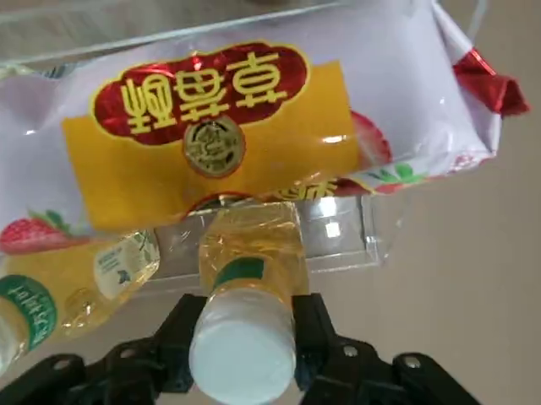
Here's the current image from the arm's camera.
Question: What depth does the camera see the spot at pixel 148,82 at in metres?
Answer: That's 0.094m.

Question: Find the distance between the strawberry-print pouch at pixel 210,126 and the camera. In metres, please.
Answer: It's roughly 0.093m from the lens.

